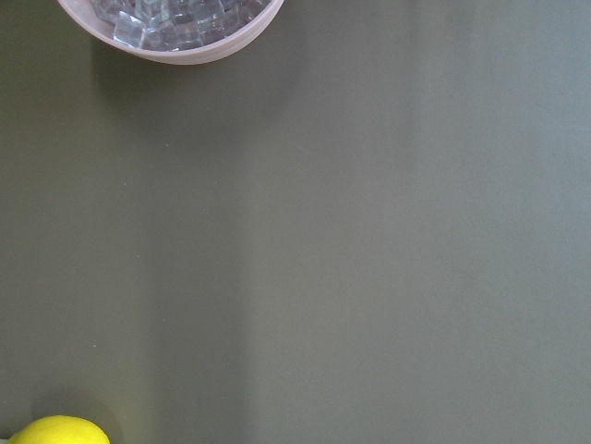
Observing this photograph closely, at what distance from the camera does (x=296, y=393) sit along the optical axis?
406mm

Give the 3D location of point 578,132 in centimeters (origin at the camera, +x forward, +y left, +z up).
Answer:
(39.9, -26.4, 8.2)

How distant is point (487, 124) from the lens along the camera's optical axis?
40.1cm

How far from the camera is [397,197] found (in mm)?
403

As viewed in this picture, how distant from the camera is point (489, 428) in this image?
402mm

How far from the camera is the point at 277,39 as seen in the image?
0.404 meters

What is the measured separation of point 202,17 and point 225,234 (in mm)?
189

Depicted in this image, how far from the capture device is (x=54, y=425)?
1.228 feet

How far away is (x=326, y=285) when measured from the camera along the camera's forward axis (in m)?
0.405

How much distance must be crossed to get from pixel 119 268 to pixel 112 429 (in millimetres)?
155

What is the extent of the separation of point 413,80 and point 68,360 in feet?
1.388

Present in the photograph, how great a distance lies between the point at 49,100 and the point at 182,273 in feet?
0.687

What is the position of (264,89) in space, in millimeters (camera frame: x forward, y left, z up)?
(405, 30, 124)

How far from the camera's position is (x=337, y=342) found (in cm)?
40.5

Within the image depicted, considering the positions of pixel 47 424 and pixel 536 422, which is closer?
pixel 47 424

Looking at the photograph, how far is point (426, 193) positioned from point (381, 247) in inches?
2.57

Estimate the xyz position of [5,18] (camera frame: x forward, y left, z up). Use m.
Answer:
(0.409, 0.282, 0.195)

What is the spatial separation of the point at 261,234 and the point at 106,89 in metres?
0.203

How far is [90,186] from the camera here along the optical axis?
40.9cm
